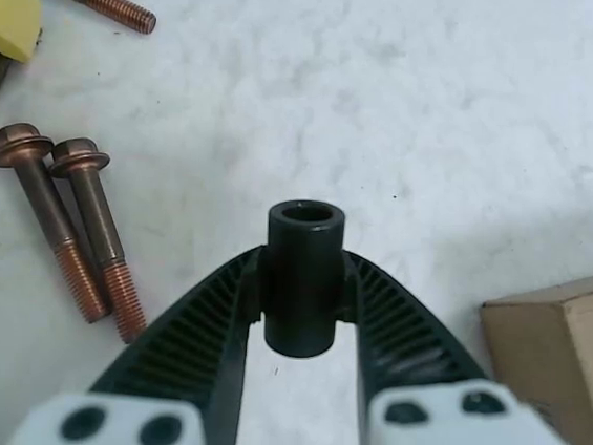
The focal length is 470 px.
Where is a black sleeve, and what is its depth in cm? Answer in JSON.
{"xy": [306, 235], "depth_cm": 11.6}
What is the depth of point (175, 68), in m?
0.201
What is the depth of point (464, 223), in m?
0.203
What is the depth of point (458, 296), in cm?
19.5
